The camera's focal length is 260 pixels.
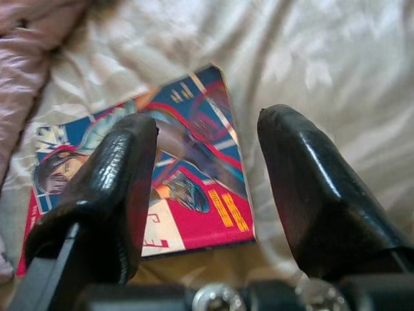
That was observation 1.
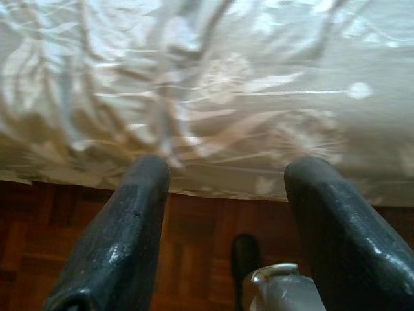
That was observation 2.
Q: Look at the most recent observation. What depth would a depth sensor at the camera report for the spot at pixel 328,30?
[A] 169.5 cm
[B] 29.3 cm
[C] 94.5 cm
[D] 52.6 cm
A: [B]
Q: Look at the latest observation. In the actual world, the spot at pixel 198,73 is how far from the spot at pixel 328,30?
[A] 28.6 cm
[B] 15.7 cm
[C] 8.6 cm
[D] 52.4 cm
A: [B]
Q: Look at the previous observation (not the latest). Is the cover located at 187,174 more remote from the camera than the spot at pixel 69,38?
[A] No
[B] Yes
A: [A]
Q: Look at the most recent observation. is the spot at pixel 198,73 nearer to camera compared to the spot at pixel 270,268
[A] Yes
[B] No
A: [A]
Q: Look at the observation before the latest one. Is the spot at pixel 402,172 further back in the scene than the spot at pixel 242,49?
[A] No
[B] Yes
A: [A]
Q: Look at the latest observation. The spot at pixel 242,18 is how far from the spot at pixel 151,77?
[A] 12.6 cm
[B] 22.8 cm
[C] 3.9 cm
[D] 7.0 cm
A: [A]
